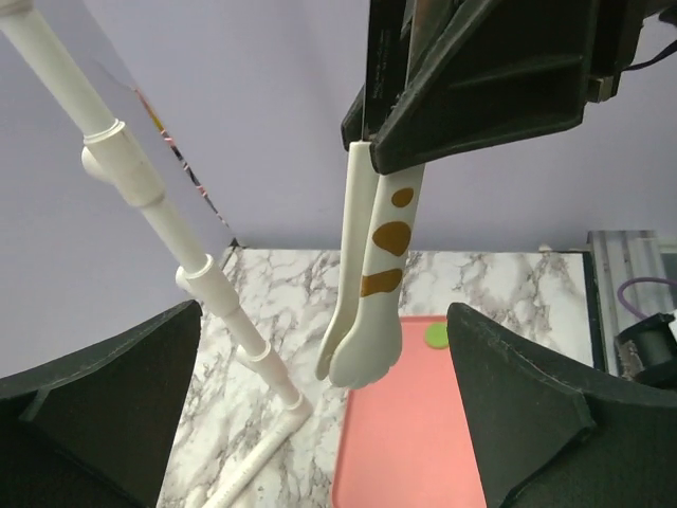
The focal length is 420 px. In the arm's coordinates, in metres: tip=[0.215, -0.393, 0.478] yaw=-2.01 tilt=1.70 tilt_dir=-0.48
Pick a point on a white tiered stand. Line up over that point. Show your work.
White tiered stand: at (113, 158)
Spot straight below the gripper: below the picture
Offset right in the picture ≈ -0.173 m
Offset up in the picture ≈ 0.190 m
Picture right, in the arm's axes = (cos(yaw), sin(yaw)) = (cos(-2.01), sin(-2.01)) = (-0.425, -0.905)
Picture up, in the arm's axes = (-sin(yaw), cos(yaw)) = (0.905, -0.425)
Move = offset right × picture right + offset up × picture up = -0.173 × (-0.425, -0.905) + 0.190 × (0.905, -0.425) = (0.245, 0.076) m
Goal = tip + move = (0.215, -0.393) + (0.245, 0.076) = (0.460, -0.317) m
Distance to move = √(0.245² + 0.076²) = 0.257 m
Already lined up (within 0.02 m)? 0.257 ≥ 0.02, so no
